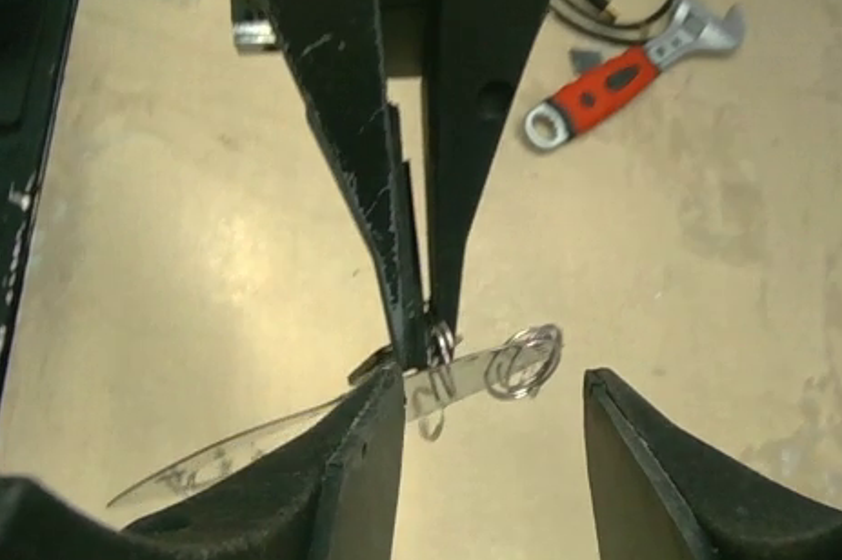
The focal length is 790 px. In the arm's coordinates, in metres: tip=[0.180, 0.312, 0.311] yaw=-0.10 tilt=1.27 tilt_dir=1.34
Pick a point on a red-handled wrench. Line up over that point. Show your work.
Red-handled wrench: pixel (562, 119)
Going straight down, the gripper lands at: (273, 490)
Gap right in the picture ≈ 0.166 m
Gap up in the picture ≈ 0.254 m
Picture right, in the arm's axes = (cos(yaw), sin(yaw)) = (cos(-0.10), sin(-0.10)) = (0.995, -0.100)
Picture up, in the arm's axes = (-sin(yaw), cos(yaw)) = (0.100, 0.995)
Move = gap right × picture right + gap up × picture up = 0.166 × (0.995, -0.100) + 0.254 × (0.100, 0.995) = (0.191, 0.236) m
Goal = tip + move = (0.180, 0.312) + (0.191, 0.236) = (0.371, 0.548) m
Length of the move = √(0.191² + 0.236²) = 0.304 m
Lined up before the move (within 0.02 m)? 0.304 ≥ 0.02, so no
